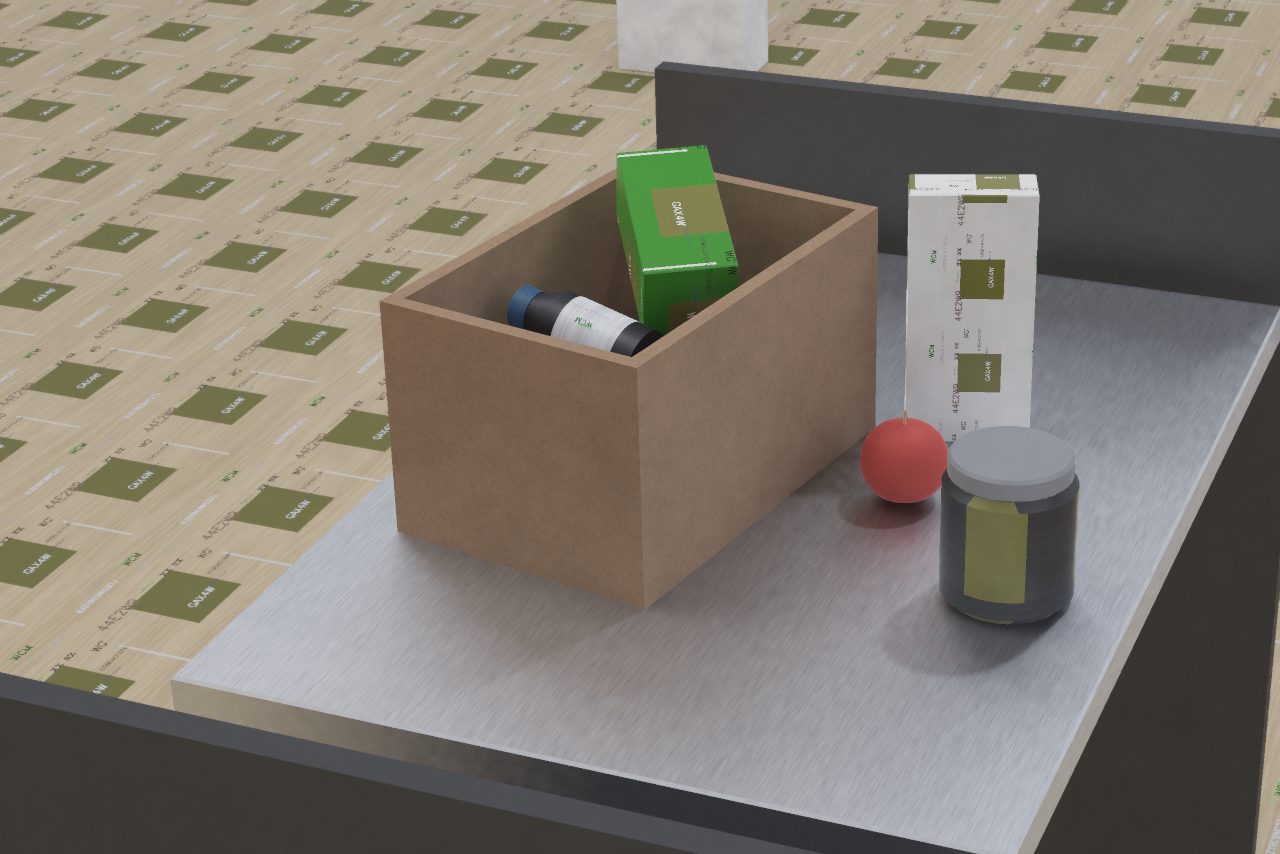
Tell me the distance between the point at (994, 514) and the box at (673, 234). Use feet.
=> 1.0 feet
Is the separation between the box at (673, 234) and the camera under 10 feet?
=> Yes.
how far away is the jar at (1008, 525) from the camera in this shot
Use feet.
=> Estimated at 5.3 feet.
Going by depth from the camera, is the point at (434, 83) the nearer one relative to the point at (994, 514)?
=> No.
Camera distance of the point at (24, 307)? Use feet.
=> Close to 13.3 feet.
